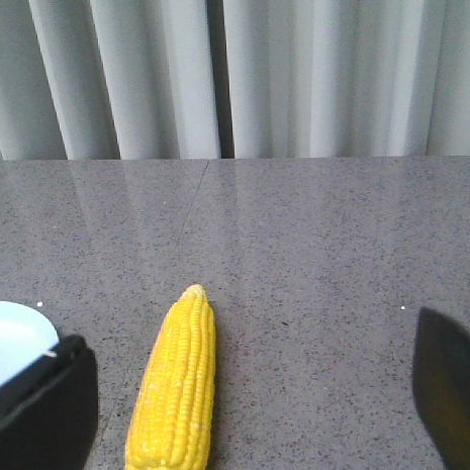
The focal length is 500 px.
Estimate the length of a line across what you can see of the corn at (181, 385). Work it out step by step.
Actual size ≈ 4.8 cm
Edge pixels: (141, 382), (213, 388)
Size in the image = √((213 - 141)² + (388 - 382)²) = 72 px
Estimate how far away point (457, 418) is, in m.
0.097
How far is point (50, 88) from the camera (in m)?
0.725
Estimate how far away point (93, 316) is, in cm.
45.6
